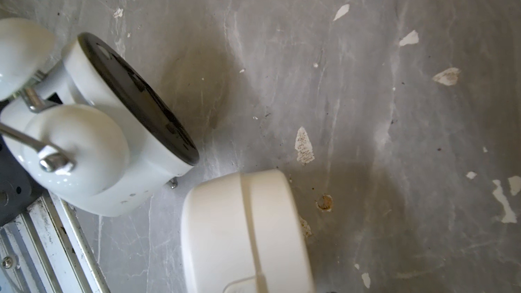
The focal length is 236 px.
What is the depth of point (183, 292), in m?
0.177
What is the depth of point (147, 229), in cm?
18.4
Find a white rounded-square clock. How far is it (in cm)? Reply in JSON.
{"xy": [246, 250], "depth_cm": 7.1}
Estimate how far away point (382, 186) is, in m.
0.144
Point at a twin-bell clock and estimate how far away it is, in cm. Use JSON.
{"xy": [94, 134], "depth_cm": 8.5}
